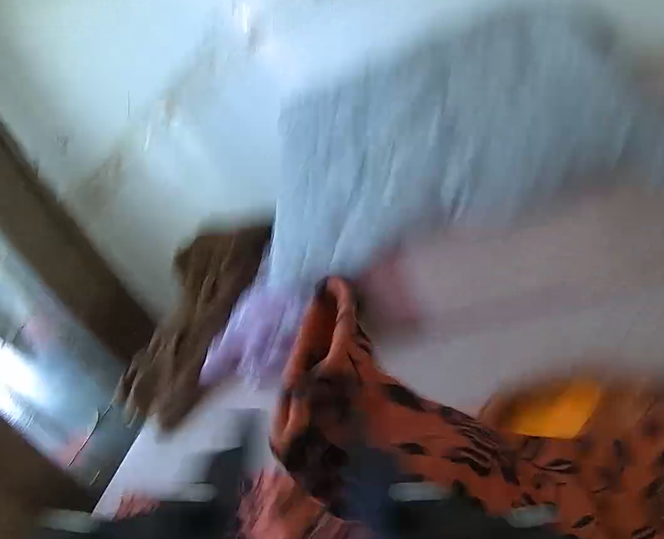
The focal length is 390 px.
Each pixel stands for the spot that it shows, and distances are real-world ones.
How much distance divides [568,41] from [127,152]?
3.518 feet

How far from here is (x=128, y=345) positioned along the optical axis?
109.1 centimetres

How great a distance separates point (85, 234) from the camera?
1.062 meters

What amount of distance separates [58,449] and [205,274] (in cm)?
67.0

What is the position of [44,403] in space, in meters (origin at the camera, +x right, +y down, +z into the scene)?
(-0.800, 0.357, 0.811)

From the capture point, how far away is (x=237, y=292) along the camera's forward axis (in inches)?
30.28

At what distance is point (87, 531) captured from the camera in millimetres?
54

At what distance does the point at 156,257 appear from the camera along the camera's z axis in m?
1.180

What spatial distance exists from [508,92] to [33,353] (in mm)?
1218

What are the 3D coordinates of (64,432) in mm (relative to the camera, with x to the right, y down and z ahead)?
(-754, 448, 828)

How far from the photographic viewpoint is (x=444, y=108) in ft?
1.475

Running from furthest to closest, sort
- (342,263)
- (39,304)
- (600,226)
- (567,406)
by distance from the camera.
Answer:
(39,304) → (342,263) → (600,226) → (567,406)

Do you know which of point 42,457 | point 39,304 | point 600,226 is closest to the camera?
point 600,226

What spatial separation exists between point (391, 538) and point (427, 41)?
2.142 ft

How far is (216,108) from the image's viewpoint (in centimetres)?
83.9

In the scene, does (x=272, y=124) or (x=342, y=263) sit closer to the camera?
(x=342, y=263)

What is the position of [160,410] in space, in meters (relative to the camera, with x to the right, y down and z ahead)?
(-0.344, 0.279, 0.684)

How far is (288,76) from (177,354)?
63.2 cm

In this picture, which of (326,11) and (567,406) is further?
(326,11)

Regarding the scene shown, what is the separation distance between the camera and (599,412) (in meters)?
0.292

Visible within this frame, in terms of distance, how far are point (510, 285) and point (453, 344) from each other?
0.400ft

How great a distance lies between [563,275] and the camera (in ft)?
1.562

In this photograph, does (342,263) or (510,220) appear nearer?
(510,220)
